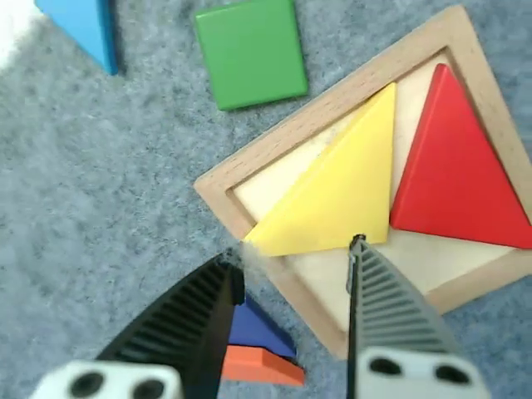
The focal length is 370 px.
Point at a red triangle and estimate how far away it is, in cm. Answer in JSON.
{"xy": [452, 165], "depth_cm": 15.0}
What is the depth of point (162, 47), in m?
0.143
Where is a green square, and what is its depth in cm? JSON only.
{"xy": [248, 52], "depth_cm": 13.5}
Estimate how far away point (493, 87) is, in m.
0.137
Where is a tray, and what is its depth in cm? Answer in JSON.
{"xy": [332, 100], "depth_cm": 14.0}
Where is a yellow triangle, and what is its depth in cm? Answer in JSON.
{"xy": [341, 190], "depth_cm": 15.2}
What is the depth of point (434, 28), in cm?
12.8
